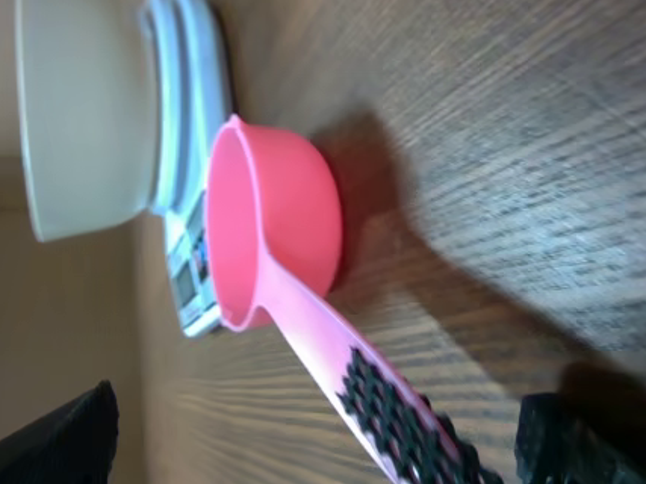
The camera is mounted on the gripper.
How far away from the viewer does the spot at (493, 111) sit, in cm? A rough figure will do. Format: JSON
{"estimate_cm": 10}
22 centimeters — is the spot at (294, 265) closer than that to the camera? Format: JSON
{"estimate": true}
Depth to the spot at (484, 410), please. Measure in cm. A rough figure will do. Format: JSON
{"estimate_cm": 11}
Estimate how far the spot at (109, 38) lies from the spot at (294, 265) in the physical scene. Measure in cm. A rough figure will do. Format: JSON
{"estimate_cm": 18}
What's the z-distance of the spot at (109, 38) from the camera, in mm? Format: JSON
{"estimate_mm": 253}
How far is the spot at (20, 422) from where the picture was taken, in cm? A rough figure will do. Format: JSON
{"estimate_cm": 89}
